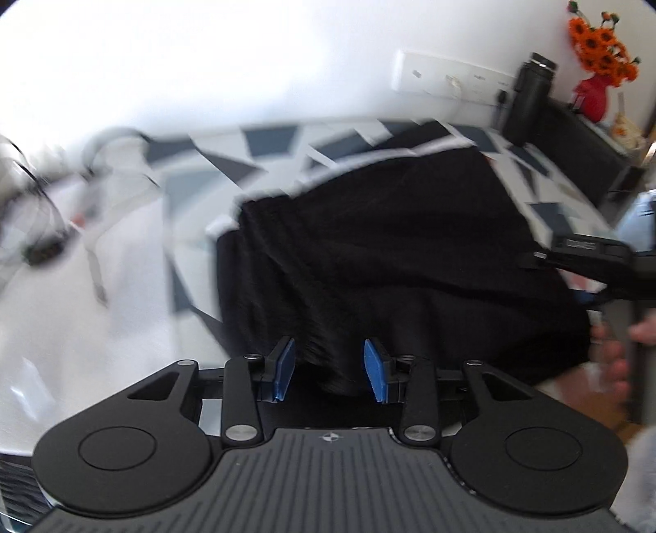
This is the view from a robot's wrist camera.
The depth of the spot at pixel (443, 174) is 0.291 metres.
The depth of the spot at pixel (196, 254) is 0.314 metres.
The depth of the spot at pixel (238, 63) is 0.400 metres.
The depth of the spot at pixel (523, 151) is 0.598 metres.
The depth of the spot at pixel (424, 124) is 0.337 metres.
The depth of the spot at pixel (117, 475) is 0.038 metres.
